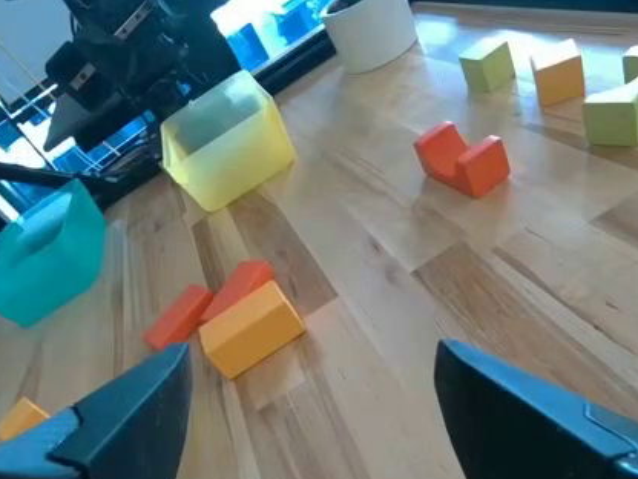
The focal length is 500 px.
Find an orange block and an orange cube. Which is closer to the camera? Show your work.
Orange block: at (256, 326), depth ≈ 31.3 cm
Orange cube: at (253, 274), depth ≈ 37.6 cm
Comparison: 31.3 < 37.6
Closer: orange block
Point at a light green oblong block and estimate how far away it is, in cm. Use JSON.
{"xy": [624, 108], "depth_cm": 28.0}
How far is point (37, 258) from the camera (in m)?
0.517
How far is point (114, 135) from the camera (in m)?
1.051
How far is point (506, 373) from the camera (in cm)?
8.7
